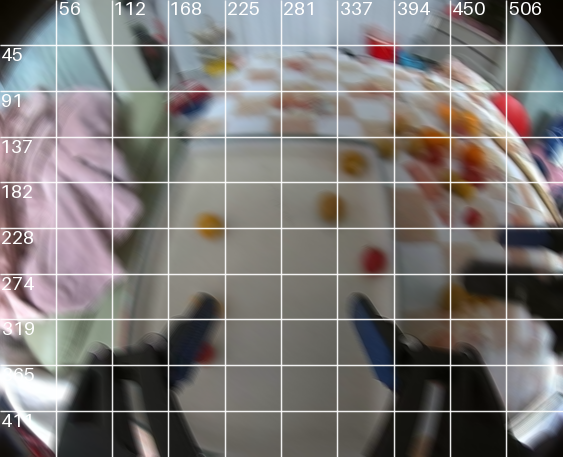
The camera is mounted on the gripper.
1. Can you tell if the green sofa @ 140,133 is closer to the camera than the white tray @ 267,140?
No
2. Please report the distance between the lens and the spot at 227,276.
18.0 cm
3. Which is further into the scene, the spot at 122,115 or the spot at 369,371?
The spot at 122,115
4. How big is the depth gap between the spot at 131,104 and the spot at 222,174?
27.9 cm
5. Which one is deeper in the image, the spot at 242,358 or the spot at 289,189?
The spot at 289,189
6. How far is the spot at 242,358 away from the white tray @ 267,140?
20.7 cm
